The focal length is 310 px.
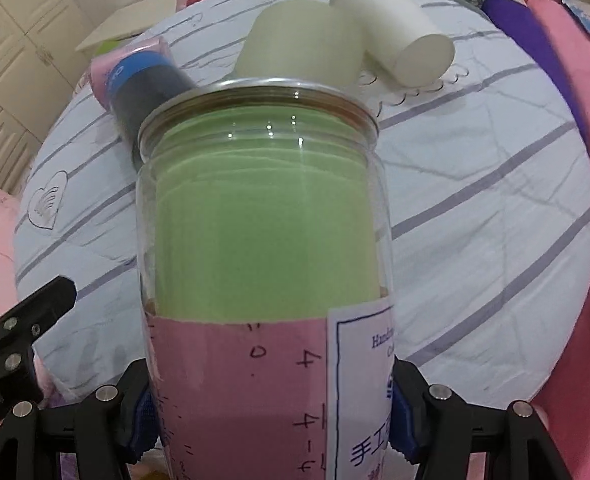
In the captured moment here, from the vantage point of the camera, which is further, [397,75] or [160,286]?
[397,75]

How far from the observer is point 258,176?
0.07 meters

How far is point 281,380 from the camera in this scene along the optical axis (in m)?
0.06

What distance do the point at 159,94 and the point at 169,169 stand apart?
0.11m

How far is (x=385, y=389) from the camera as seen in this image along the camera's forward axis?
0.251 ft

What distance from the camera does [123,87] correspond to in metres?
0.17

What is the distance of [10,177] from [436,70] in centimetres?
188.6

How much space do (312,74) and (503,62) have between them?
206mm

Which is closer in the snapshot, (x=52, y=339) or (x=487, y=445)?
(x=487, y=445)

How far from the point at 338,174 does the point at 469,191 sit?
121 mm

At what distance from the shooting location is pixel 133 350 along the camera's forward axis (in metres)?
0.15

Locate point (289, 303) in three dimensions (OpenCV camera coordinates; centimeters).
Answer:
(-0.1, 1.3, 6.5)

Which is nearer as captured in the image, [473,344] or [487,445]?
[487,445]

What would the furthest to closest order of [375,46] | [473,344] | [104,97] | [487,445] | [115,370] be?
[104,97] > [375,46] > [115,370] > [473,344] > [487,445]

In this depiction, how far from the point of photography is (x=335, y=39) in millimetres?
142

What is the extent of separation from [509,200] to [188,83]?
20.5cm

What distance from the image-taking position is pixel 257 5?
0.29 m

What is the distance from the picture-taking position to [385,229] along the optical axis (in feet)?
0.46

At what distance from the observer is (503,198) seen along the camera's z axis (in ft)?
0.50

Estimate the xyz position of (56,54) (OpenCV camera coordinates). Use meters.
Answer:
(-1.332, -1.097, 1.149)

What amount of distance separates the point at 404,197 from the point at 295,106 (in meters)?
0.11

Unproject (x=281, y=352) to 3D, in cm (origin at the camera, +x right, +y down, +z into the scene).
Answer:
(-0.3, 2.4, 6.2)

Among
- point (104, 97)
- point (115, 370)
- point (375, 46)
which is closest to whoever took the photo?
point (115, 370)
